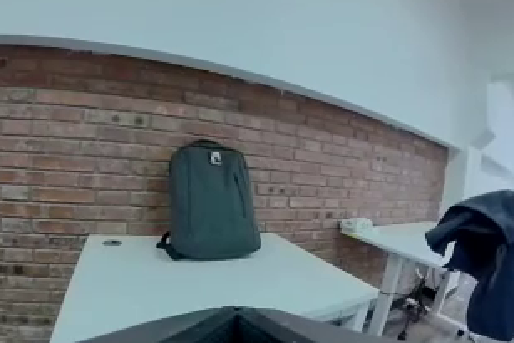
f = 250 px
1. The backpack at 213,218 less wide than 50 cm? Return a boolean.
True
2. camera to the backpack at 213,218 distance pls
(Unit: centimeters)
76.3 cm.
